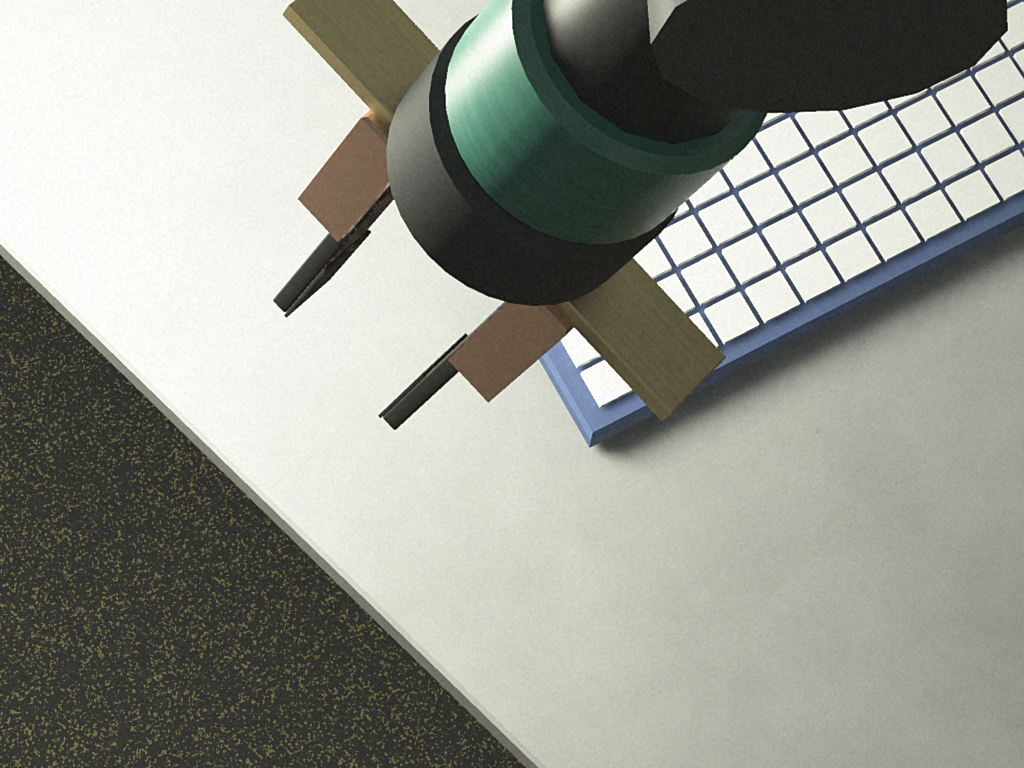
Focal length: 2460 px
**Which is closer: pixel (736, 230), pixel (521, 338)?**
Pixel (521, 338).

**Which is closer: pixel (710, 48), pixel (850, 169)?**
Pixel (710, 48).

**If I'm looking through this camera, how far away is pixel (573, 358)? In inches, please.**
38.7 inches.

**the depth at pixel (918, 325)? In inches, please.**
39.7 inches.

**If you measured straight from pixel (169, 130) to pixel (573, 358) with a ruler, what would you get? In inches, please.**
7.9 inches.

**Between pixel (521, 338) and pixel (918, 325), what's the distance? In inches, please.**
17.1 inches.

